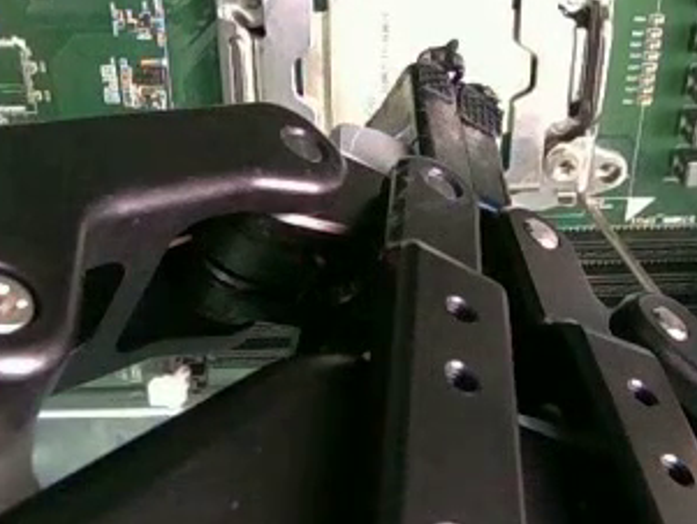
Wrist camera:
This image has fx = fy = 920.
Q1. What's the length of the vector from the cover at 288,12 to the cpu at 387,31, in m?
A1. about 0.021 metres

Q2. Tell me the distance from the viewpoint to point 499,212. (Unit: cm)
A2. about 13.2 centimetres

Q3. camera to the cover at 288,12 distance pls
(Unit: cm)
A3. about 18.4 centimetres

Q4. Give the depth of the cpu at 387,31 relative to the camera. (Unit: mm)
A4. about 187 millimetres

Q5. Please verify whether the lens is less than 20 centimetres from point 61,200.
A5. yes

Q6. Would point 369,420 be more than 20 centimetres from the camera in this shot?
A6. no

